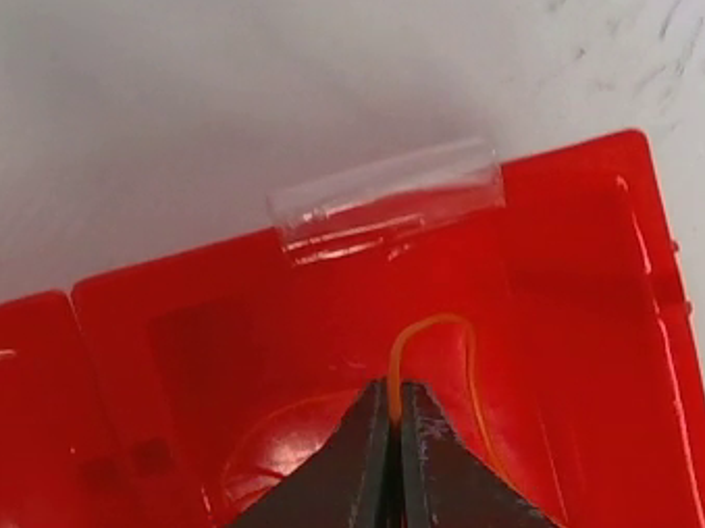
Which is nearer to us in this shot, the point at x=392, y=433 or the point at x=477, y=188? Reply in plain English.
Looks like the point at x=392, y=433.
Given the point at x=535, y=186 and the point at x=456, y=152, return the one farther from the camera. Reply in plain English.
I think the point at x=456, y=152.
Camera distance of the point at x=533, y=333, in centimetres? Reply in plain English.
I'd estimate 23.2 cm.
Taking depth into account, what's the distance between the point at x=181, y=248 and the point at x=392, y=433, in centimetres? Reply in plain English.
roughly 12.7 cm
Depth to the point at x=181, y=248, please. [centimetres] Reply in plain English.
About 22.6 cm.
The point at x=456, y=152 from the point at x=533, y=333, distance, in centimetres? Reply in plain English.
Best guess: 5.7 cm.
